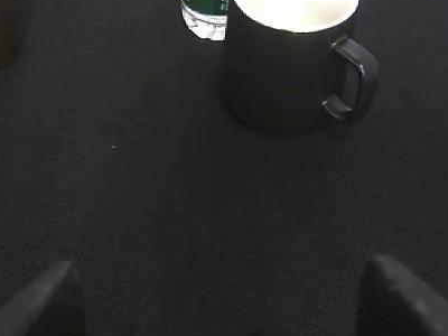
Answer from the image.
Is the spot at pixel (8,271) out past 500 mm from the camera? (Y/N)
N
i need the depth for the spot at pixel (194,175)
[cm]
Roughly 35.3 cm
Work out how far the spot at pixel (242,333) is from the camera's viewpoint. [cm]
Roughly 28.6 cm
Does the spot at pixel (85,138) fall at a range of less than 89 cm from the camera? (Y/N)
Y
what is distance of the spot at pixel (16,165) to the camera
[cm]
Roughly 35.4 cm
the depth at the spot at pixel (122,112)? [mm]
Roughly 388 mm
